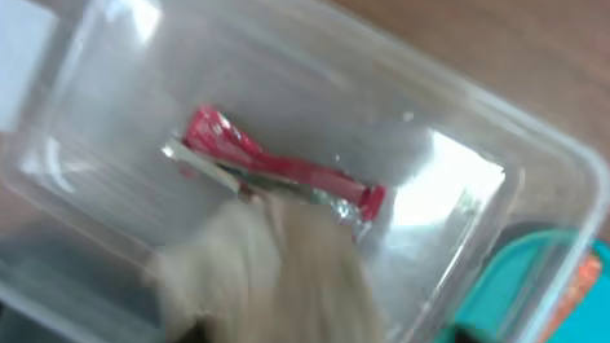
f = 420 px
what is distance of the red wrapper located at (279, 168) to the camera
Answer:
281 mm
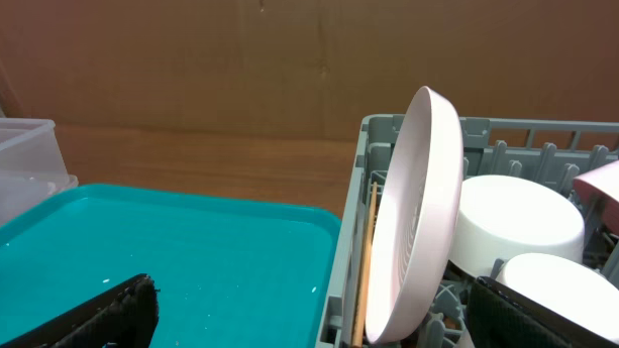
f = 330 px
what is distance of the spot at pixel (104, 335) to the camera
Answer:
73 mm
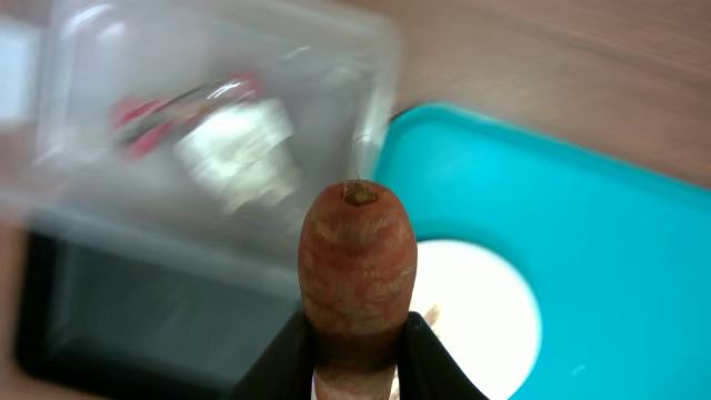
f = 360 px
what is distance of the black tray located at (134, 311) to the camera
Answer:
368 mm
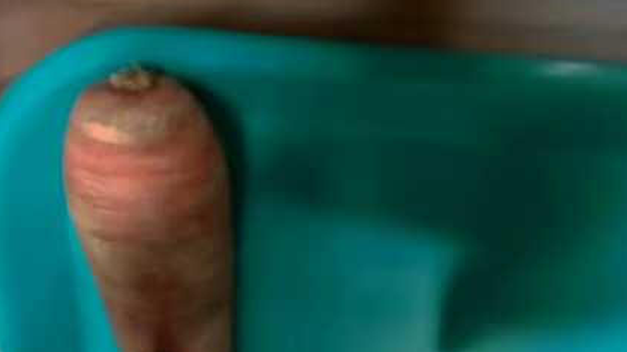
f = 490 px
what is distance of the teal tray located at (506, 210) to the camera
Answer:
90 mm
